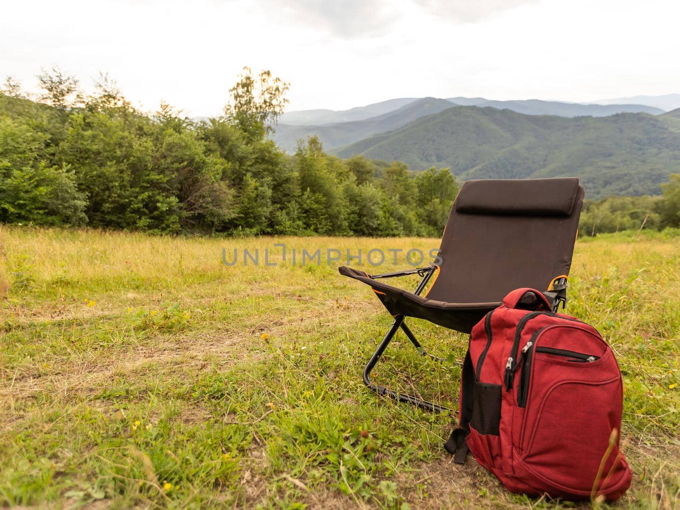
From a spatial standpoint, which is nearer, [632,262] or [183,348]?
[183,348]

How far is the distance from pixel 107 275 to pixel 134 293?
58 cm

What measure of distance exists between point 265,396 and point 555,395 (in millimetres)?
1391

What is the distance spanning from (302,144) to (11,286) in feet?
63.8

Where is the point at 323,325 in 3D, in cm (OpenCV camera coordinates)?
(-16, 66, 307)

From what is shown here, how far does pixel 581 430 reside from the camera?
48.5 inches

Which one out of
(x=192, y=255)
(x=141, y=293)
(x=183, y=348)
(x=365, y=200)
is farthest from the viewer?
(x=365, y=200)

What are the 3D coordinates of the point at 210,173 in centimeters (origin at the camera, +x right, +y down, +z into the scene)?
(-493, -308, 1224)

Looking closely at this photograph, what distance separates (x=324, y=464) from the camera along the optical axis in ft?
4.61

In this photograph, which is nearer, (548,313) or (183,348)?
(548,313)

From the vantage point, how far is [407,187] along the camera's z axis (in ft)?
130

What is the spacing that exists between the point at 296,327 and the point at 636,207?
56.9 m

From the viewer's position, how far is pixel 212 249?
268 inches

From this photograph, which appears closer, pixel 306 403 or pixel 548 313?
pixel 548 313

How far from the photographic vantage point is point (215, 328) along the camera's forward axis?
2874mm

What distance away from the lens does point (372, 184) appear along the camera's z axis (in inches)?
1187

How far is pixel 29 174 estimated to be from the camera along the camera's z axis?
7.83 meters

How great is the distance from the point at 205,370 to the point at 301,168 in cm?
1951

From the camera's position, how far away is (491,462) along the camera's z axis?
1.41 m

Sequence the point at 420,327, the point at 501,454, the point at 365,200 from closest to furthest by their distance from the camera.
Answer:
the point at 501,454, the point at 420,327, the point at 365,200

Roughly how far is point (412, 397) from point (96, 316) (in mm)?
2789

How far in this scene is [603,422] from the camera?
124 cm

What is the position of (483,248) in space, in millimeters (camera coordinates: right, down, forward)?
(1150, -51, 2665)
